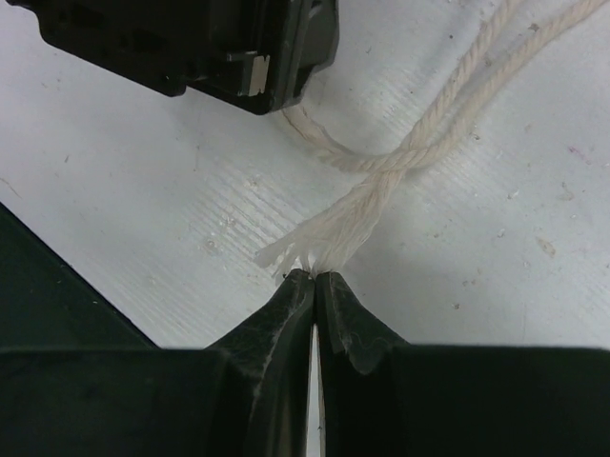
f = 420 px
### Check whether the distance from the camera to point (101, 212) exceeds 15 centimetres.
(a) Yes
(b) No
(a) Yes

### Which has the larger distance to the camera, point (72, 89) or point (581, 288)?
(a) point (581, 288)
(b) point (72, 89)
(b) point (72, 89)

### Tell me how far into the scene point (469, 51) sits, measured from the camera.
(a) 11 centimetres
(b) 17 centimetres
(b) 17 centimetres

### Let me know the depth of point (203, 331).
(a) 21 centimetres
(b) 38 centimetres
(a) 21 centimetres

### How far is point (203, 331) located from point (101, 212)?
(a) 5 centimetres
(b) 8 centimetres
(b) 8 centimetres

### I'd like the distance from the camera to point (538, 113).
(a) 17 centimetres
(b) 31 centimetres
(a) 17 centimetres

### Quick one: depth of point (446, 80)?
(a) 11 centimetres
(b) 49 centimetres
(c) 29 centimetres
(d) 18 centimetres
(d) 18 centimetres

